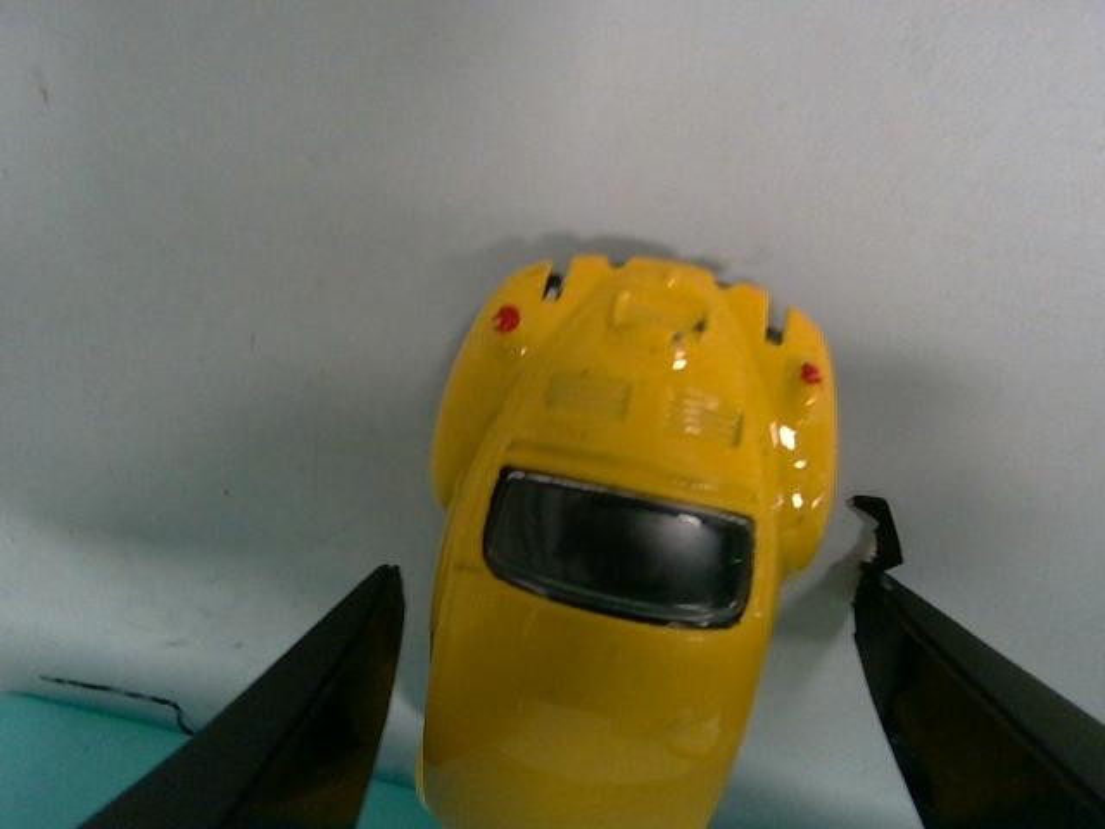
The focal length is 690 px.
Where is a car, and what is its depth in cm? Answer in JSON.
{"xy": [629, 399], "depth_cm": 7.2}
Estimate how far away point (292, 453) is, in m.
0.111
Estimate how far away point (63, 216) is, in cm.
9.9
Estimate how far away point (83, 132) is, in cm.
9.3
